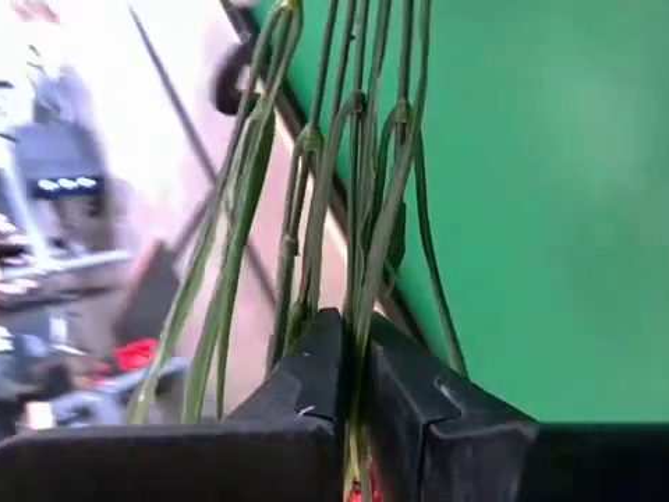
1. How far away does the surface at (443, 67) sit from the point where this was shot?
36.1 centimeters
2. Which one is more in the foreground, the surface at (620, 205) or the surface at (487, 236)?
The surface at (620, 205)
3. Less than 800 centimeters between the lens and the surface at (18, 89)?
Yes
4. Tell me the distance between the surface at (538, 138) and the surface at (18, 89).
411.3 centimeters
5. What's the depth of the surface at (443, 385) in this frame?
6.9 centimeters
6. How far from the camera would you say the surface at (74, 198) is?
326.6 centimeters
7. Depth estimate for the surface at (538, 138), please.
32.3 centimeters
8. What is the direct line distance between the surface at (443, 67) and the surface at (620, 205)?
16.4 centimeters
